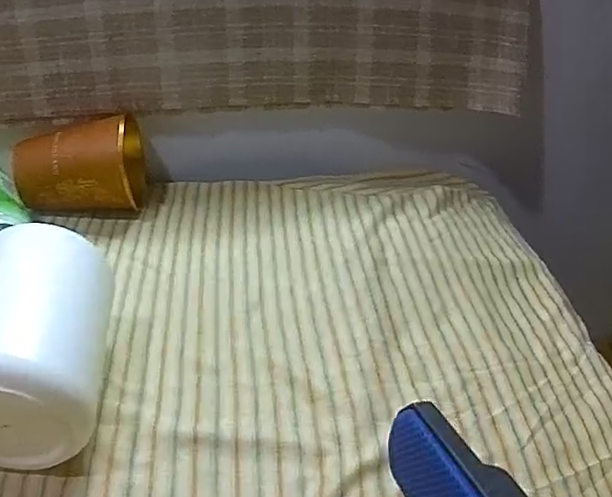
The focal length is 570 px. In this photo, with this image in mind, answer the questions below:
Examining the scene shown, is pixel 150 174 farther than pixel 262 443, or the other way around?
pixel 150 174

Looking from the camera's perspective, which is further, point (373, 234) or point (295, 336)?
point (373, 234)

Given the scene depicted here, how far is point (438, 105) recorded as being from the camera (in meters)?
0.442

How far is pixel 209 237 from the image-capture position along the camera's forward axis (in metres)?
0.378

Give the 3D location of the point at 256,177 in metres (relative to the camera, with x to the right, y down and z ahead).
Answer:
(-0.039, -0.057, 0.448)

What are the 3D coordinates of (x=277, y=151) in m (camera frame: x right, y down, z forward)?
(-0.021, -0.076, 0.442)

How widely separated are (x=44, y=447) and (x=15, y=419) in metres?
0.021

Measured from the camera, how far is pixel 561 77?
0.461 meters

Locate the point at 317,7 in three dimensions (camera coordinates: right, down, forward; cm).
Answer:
(1.5, -17.0, 38.0)

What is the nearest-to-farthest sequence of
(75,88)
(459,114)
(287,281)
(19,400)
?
(19,400)
(287,281)
(75,88)
(459,114)

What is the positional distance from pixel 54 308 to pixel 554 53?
1.463ft

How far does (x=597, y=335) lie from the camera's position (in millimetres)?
699

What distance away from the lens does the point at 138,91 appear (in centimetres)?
38.5

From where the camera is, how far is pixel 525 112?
47.4 cm

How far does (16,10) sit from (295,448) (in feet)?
1.085

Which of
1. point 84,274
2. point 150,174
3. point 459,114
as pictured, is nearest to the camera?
point 84,274

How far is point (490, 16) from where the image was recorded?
0.407m

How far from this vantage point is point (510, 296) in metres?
0.353

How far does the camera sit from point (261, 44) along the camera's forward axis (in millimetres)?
388

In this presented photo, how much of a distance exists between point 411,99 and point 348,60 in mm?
63

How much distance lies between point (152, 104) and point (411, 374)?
261 mm

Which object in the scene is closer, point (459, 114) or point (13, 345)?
point (13, 345)

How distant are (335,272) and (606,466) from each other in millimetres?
201
